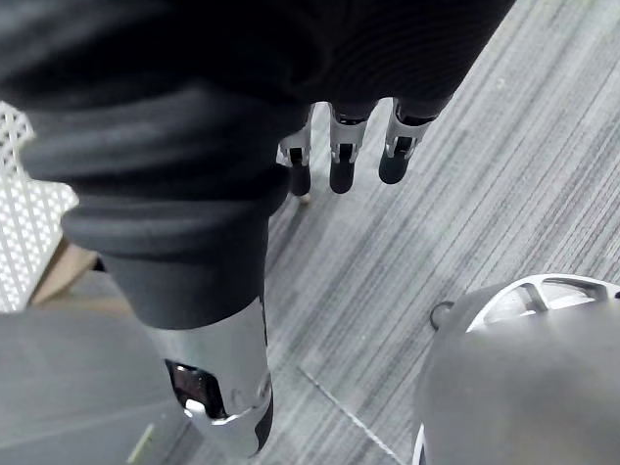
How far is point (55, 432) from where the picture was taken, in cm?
about 39.9 cm
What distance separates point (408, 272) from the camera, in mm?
about 586 mm
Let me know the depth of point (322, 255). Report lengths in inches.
about 26.0 in
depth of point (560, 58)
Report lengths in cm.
about 57.7 cm
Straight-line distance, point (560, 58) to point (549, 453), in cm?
about 74.9 cm
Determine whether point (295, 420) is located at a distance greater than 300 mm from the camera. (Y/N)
Y
